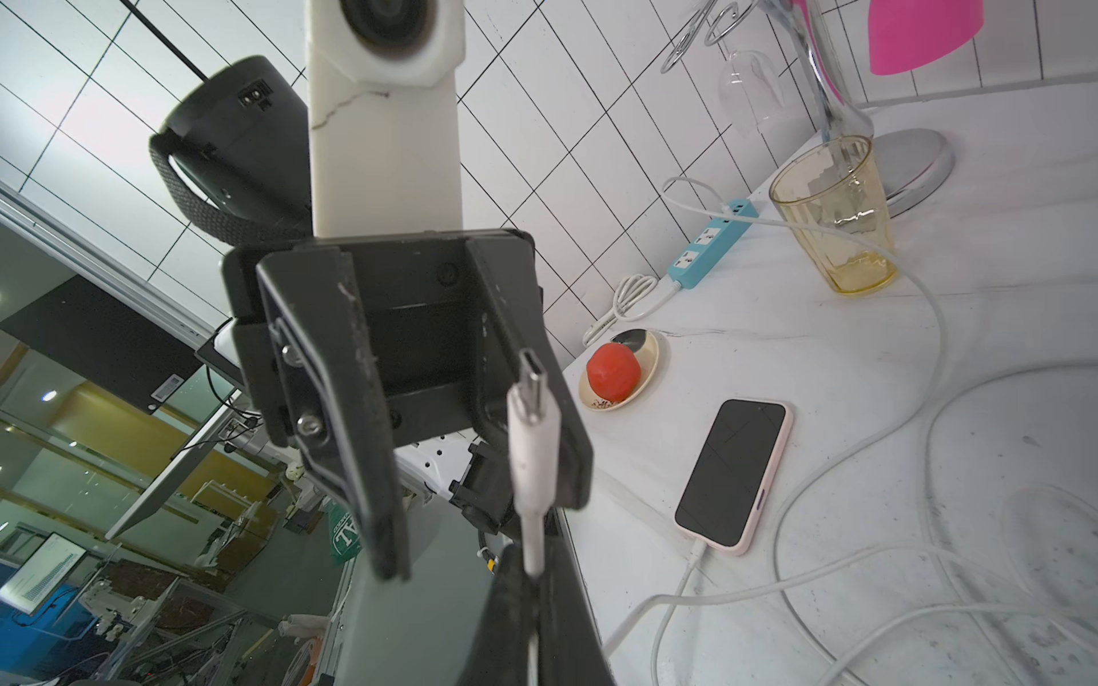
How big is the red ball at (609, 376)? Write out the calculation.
True size ~ 8.0 cm
Opposite edges: (596, 394), (630, 349)
Size in the image = sqrt((630 - 596)**2 + (394 - 349)**2) = 56 px
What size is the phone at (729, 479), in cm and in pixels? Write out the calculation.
True size ~ 14.7 cm
Opposite edges: (707, 540), (759, 401)
Size in the image = sqrt((759 - 707)**2 + (540 - 401)**2) = 148 px
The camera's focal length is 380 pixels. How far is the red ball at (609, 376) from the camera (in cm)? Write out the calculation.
Depth = focal length * true size / size in the image = 380 * 8.0 / 56 = 54.3 cm
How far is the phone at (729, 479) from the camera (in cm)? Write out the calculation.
Depth = focal length * true size / size in the image = 380 * 14.7 / 148 = 37.7 cm
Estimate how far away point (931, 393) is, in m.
0.320
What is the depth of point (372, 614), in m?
0.703
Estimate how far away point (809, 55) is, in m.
0.432
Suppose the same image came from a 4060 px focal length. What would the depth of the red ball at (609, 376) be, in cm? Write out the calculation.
Depth = focal length * true size / size in the image = 4060 * 8.0 / 56 = 580.0 cm
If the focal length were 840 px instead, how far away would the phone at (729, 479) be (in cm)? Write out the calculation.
Depth = focal length * true size / size in the image = 840 * 14.7 / 148 = 83.4 cm
